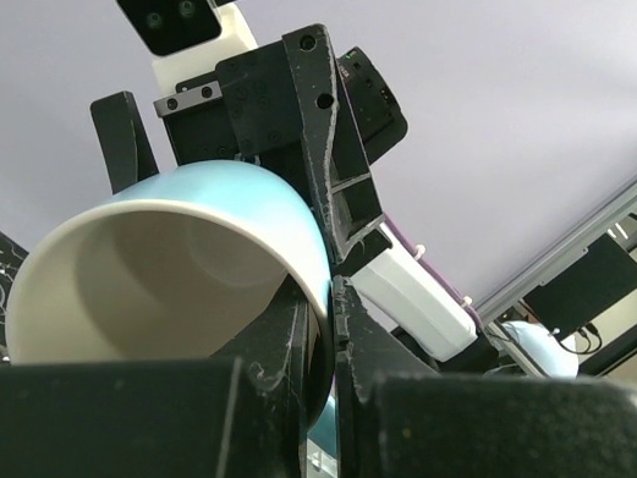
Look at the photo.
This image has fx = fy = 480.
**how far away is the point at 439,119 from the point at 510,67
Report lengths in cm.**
13 cm.

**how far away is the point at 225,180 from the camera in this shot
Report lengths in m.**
0.14 m.

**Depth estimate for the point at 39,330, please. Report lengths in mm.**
129 mm.

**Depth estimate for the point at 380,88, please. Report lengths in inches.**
12 in.

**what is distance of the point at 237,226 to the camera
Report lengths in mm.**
112 mm.

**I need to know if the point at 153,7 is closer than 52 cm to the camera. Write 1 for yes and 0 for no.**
1

